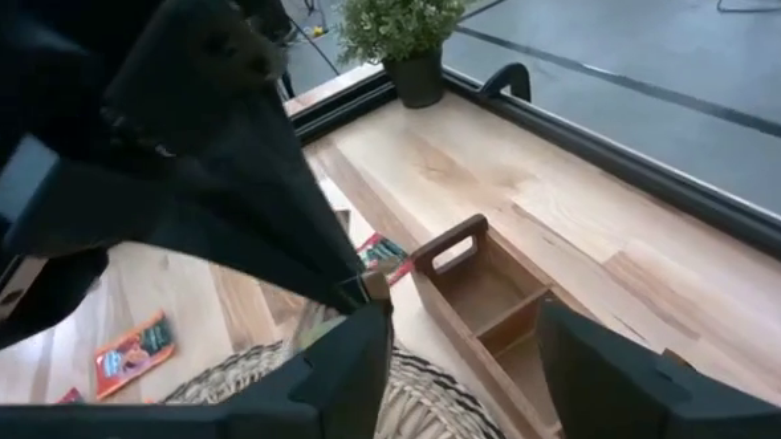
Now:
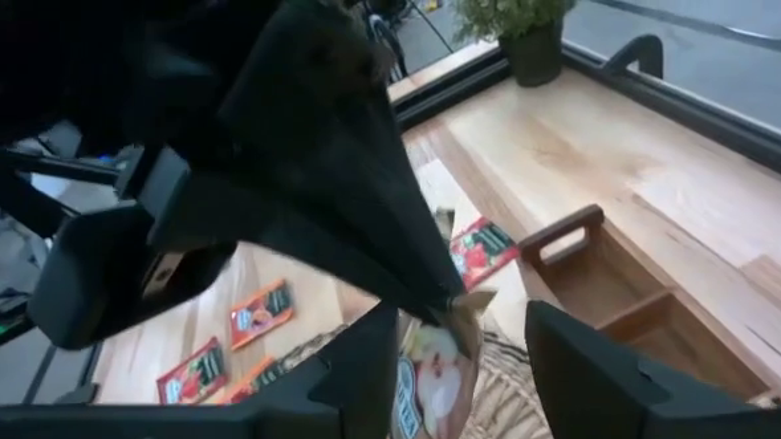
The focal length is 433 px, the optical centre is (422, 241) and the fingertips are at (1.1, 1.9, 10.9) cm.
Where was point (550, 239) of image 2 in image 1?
[441, 248]
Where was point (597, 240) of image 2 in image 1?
[483, 247]
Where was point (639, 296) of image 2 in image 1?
[523, 295]
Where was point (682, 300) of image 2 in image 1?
[559, 295]
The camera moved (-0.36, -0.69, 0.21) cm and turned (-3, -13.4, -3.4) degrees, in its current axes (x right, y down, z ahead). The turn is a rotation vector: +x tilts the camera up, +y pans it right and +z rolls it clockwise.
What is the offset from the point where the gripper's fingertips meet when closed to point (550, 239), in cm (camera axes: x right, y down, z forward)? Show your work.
Same point in image 1: (441, 248)
Lens distortion: small, but there's too little parallax to triangulate reliably
Depth ≈ 32.2 cm
Right of the camera = (x - centre x) · depth / focal length = (550 - 422) · 32.2 / 433 = 9.5 cm
Down from the camera = (y - centre y) · depth / focal length = (239 - 241) · 32.2 / 433 = -0.1 cm
From the fingertips = (right, down, depth) - fingertips = (9.5, -0.1, 32.2) - (1.1, 1.9, 10.9) = (8.4, -2.0, 21.3) cm
Is that point where the fingertips would close? no
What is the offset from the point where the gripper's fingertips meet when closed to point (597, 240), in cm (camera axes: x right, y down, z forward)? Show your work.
Same point in image 1: (483, 247)
Lens distortion: small
Without the rotation = (483, 247) rotated by (3, 13.4, 3.4) degrees = (592, 231)
Shift in y = 231 - 240 = -9 px, too small to triangulate
Depth ≈ 33.4 cm
Right of the camera = (x - centre x) · depth / focal length = (597 - 422) · 33.4 / 433 = 13.5 cm
Down from the camera = (y - centre y) · depth / focal length = (240 - 241) · 33.4 / 433 = -0.1 cm
From the fingertips = (right, down, depth) - fingertips = (13.5, -0.1, 33.4) - (1.1, 1.9, 10.9) = (12.4, -2.0, 22.5) cm
Is that point where the fingertips would close? no
